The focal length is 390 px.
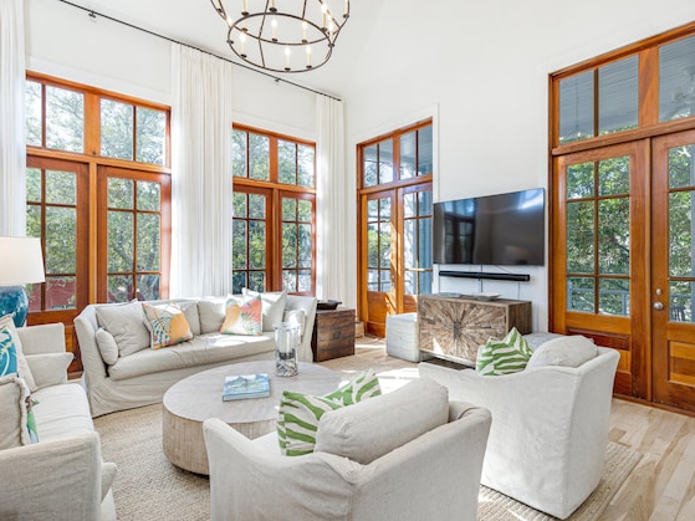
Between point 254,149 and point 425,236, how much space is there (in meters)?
2.67

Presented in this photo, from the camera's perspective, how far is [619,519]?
1831mm

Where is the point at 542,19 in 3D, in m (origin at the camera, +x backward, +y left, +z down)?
(-3.88, -1.97, -2.42)

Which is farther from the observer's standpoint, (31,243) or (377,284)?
(377,284)

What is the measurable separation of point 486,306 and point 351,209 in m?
3.09

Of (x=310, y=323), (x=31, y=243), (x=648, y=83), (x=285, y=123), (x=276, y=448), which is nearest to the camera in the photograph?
(x=276, y=448)

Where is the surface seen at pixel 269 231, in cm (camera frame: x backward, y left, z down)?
(-569, 112, -41)

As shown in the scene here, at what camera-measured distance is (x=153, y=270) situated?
469 centimetres

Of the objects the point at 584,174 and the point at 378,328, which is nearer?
the point at 584,174

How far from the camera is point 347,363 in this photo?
4.56m

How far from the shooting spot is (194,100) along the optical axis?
4777 millimetres

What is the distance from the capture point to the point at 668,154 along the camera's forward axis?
3.12 m

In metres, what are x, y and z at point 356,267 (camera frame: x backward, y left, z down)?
(-6.30, -0.15, 0.12)

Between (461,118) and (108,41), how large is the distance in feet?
13.1

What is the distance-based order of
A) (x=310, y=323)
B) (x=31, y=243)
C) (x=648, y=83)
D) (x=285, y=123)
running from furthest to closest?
1. (x=285, y=123)
2. (x=310, y=323)
3. (x=648, y=83)
4. (x=31, y=243)

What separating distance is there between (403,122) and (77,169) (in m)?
3.91

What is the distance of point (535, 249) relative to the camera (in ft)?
12.7

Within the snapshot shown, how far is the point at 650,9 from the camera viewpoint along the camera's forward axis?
3.17 m

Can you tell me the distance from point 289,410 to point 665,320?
3.36 metres

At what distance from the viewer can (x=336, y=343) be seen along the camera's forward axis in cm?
481

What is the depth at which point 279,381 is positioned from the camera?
8.84 feet

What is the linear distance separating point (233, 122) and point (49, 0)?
2046 millimetres

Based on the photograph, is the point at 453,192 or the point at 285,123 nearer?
the point at 453,192
